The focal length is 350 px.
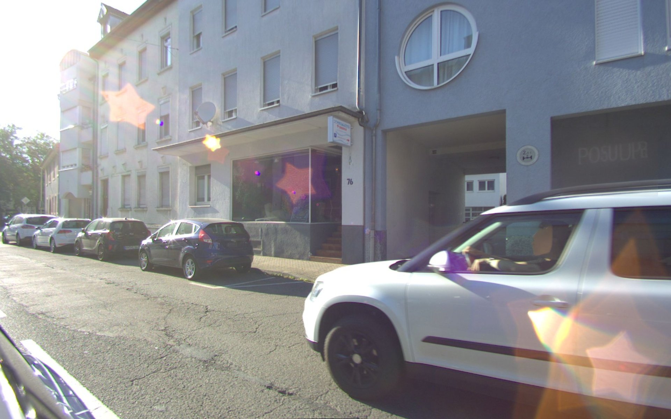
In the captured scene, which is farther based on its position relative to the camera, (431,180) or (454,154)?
(431,180)

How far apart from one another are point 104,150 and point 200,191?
10341 millimetres

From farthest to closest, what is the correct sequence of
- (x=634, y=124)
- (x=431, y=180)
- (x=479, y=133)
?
(x=431, y=180) > (x=479, y=133) > (x=634, y=124)

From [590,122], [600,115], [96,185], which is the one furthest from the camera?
[96,185]

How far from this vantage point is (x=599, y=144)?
7.69 metres

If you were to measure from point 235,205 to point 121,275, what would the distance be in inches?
172

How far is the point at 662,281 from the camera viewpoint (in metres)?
2.06

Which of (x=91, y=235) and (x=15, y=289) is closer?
(x=15, y=289)

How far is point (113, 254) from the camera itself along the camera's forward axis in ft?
39.2

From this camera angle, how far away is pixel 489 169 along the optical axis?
17.9 m

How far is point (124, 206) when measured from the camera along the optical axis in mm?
19473

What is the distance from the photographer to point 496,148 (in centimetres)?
1217

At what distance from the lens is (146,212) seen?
17512 millimetres

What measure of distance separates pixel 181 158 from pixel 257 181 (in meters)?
3.28

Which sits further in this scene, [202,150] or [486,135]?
[202,150]

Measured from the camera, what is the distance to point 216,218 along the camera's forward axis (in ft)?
44.5

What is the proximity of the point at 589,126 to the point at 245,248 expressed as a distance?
28.2ft

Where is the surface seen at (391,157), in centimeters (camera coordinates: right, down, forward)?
(182, -147, 1043)

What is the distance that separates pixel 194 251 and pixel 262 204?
5.43 m

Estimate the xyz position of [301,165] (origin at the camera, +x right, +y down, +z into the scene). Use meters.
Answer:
(-1.00, -1.43, 11.90)

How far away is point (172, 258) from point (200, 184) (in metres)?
7.33

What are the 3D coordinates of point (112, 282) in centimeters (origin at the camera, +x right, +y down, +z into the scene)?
(-556, 185, 889)

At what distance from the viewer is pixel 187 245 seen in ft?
27.1
